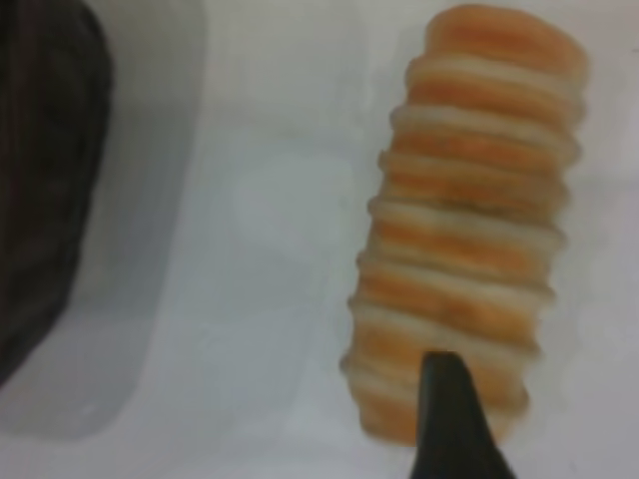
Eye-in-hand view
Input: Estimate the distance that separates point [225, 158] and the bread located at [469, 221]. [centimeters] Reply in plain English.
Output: 10.7 centimeters or so.
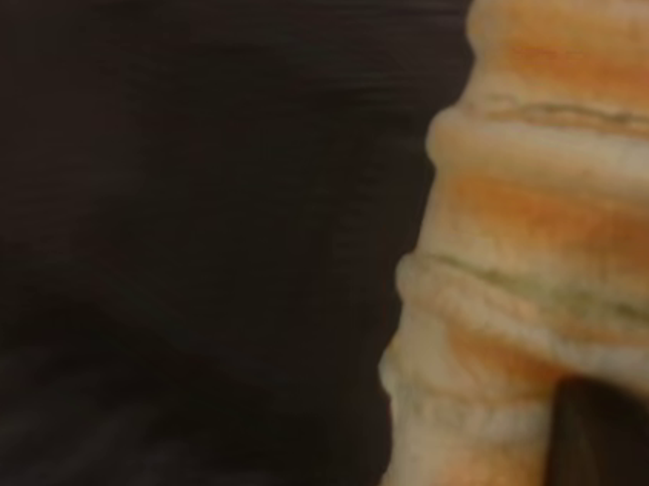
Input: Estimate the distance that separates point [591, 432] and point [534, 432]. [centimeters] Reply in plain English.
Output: 1.2 centimeters or so.
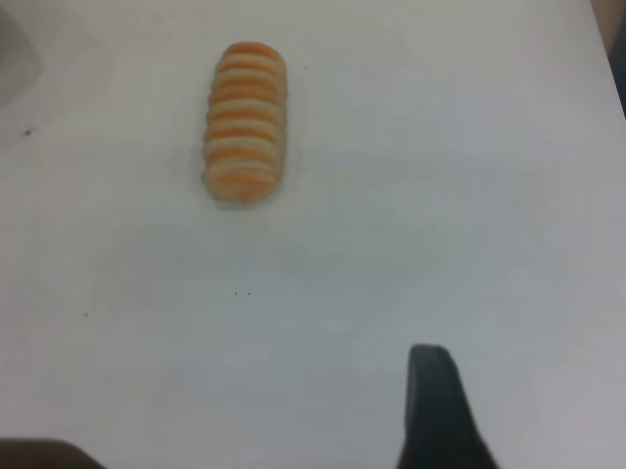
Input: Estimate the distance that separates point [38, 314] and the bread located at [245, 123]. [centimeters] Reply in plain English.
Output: 20.6 centimeters or so.
